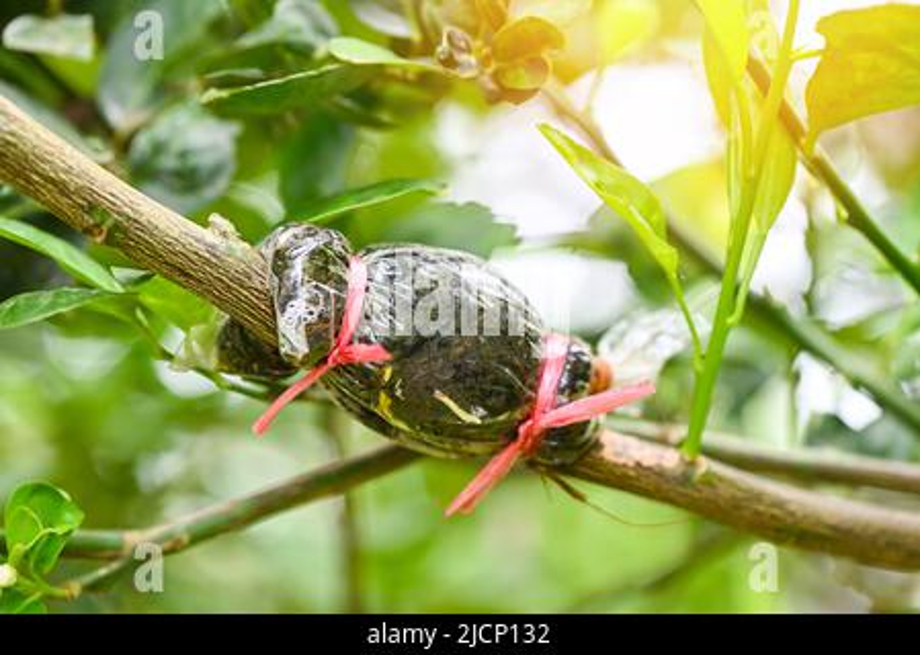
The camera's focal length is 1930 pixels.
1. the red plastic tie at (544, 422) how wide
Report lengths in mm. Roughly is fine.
8
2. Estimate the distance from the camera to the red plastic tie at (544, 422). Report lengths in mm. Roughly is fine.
531
